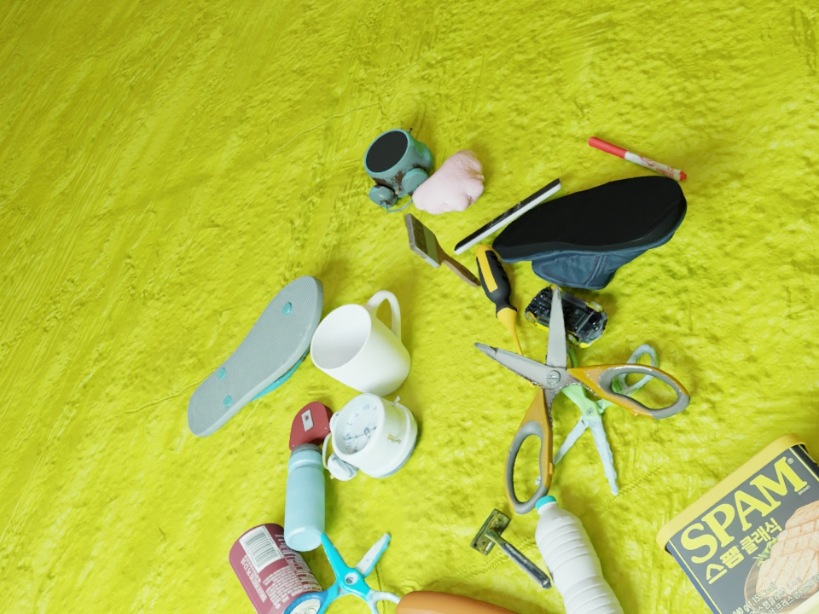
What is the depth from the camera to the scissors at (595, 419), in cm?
74.4
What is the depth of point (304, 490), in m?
0.820
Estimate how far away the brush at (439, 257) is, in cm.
84.7
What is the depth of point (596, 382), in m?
0.731
